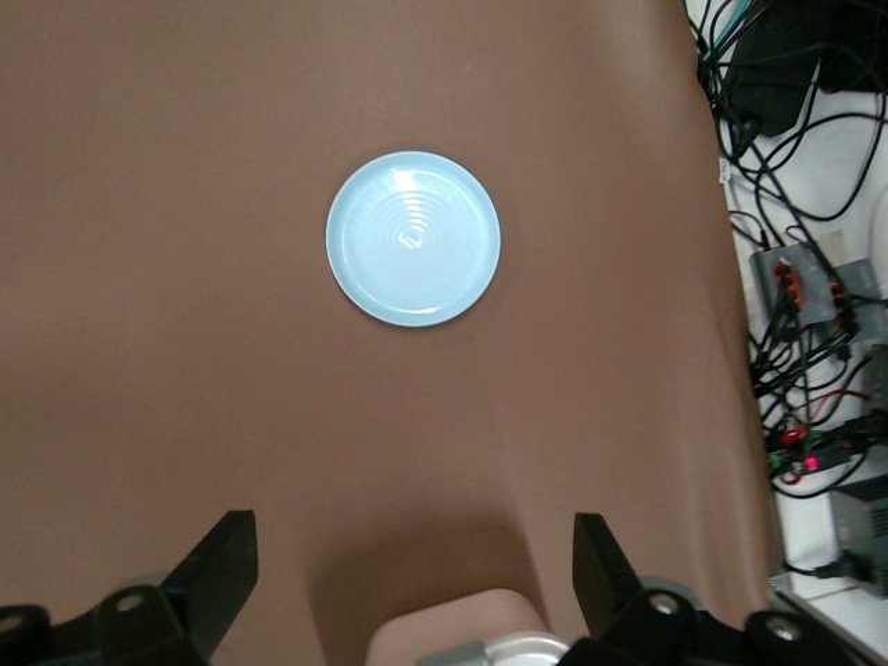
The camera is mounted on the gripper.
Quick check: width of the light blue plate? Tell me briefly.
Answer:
Measured across, the light blue plate comes to 18.8 centimetres.
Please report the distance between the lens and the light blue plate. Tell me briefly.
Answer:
Looking through the camera, the light blue plate is about 58.6 centimetres away.
